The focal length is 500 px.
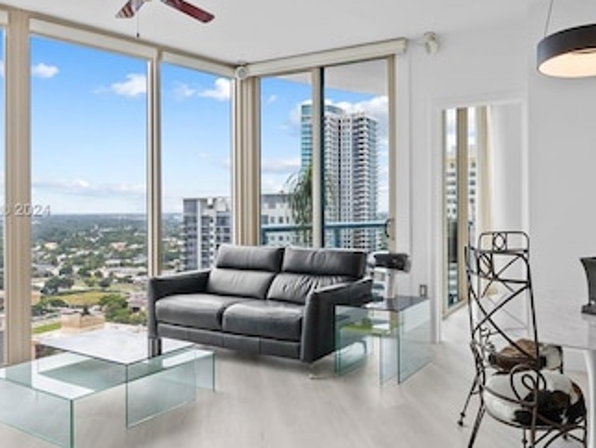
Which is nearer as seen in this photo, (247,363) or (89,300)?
(247,363)

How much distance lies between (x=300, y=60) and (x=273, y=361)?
121 inches

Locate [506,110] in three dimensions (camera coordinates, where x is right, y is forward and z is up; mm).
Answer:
(2578, 5708, 1404)

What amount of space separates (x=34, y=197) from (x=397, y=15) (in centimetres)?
335

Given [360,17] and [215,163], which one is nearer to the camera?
[360,17]

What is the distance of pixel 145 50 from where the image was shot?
5185mm

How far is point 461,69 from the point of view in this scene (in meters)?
4.22

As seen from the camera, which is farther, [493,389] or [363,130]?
[363,130]

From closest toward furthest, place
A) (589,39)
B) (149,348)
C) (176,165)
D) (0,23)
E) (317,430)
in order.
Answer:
(589,39)
(317,430)
(149,348)
(0,23)
(176,165)

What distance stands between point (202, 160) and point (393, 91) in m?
2.26

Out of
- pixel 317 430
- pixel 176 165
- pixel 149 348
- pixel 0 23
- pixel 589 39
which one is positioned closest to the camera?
pixel 589 39

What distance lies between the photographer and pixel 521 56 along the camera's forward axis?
3898 mm

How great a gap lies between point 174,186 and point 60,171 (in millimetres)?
1030

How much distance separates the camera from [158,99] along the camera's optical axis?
210 inches

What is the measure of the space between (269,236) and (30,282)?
2.31 metres

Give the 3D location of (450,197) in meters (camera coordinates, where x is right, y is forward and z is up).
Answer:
(1.72, 5.31, 0.30)

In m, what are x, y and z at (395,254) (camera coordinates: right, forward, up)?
(0.93, 4.54, -0.28)

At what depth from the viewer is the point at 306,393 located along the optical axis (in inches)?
133

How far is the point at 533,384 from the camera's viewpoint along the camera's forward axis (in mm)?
1701

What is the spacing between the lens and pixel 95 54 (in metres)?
5.02

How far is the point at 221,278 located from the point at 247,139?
178 centimetres

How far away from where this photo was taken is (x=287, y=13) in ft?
13.7

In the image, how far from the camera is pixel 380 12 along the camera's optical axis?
157 inches
